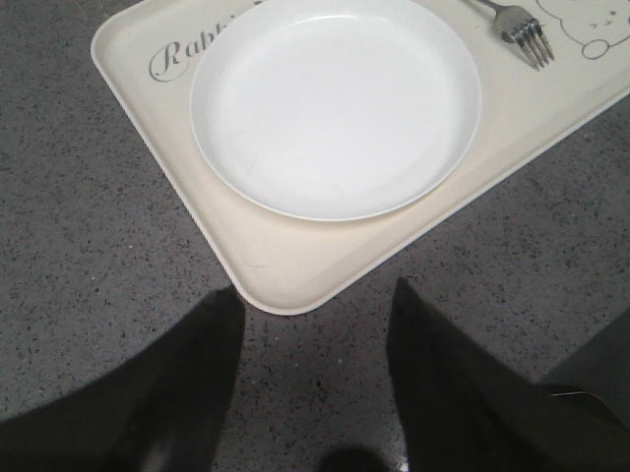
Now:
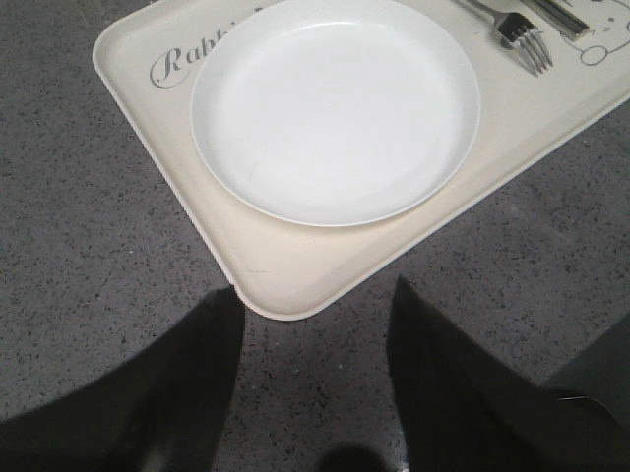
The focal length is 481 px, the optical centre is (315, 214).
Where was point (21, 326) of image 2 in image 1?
[20, 321]
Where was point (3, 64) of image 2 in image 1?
[1, 58]
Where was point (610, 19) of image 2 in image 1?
[612, 12]
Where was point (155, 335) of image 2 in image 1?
[154, 330]
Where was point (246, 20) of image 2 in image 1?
[245, 13]
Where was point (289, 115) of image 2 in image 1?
[289, 109]
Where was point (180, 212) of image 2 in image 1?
[180, 207]
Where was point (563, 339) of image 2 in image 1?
[563, 334]
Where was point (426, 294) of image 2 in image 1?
[426, 289]
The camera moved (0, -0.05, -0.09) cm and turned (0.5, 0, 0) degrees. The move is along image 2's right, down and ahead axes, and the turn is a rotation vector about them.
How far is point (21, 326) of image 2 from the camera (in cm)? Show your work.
In image 1: (20, 321)
Lens distortion: small
Without the rotation = (20, 321) rotated by (-0.5, 0, 0) degrees = (19, 325)
Parallax in x = 19 − 21 = -2 px, too small to triangulate
Estimated depth ≈ 27.9 cm
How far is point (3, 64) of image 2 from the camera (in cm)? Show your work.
In image 1: (1, 58)
Lens distortion: small
Without the rotation = (1, 58) rotated by (-0.5, 0, 0) degrees = (2, 63)
Parallax in x = 2 − 3 = -1 px, too small to triangulate
Estimated depth ≈ 37.3 cm
